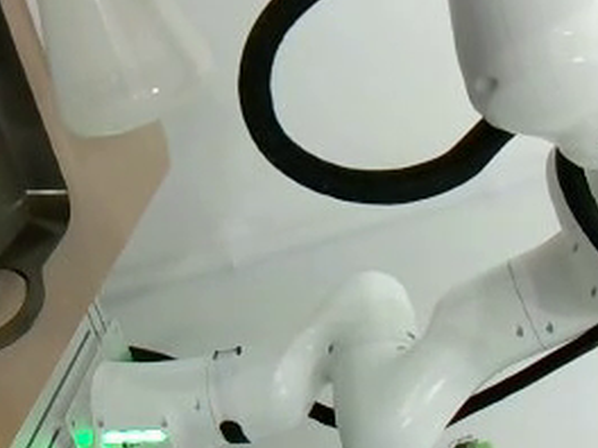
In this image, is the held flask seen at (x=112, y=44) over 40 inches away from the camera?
Nope
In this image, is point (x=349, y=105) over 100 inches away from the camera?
Nope
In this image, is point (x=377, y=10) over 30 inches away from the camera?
Yep
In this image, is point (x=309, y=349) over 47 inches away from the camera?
Nope
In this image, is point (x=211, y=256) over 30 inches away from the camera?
Yep
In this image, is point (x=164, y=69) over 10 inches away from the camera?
Yep
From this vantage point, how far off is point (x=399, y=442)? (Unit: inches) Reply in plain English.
Maybe 33 inches.
